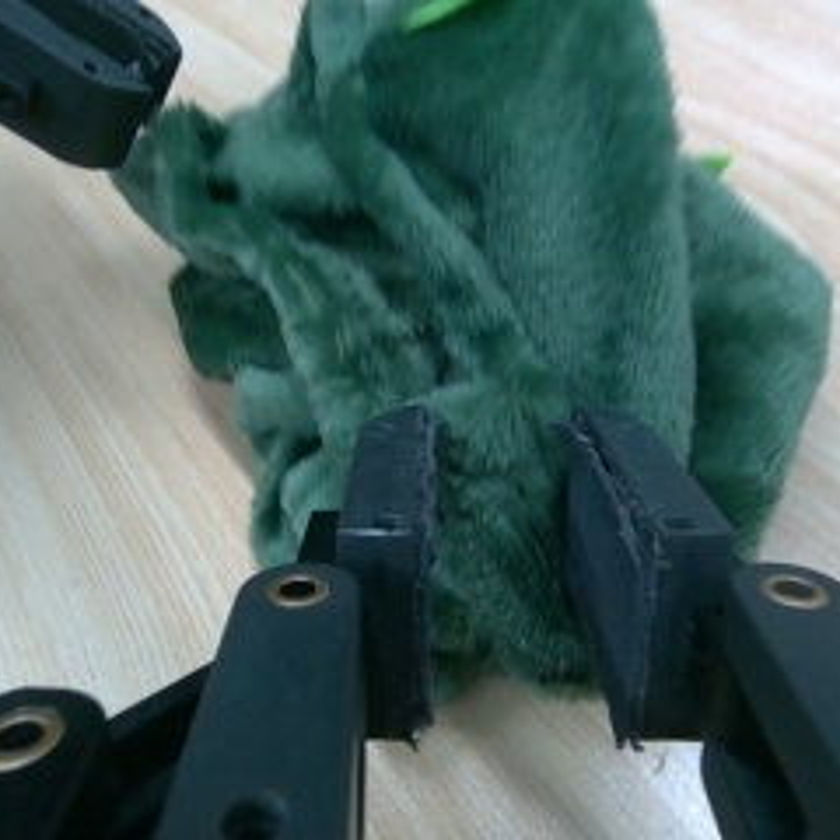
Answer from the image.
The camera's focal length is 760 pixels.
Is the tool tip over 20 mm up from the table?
yes

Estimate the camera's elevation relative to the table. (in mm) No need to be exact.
152

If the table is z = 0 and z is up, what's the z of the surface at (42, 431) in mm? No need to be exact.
0

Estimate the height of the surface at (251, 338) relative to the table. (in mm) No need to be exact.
29

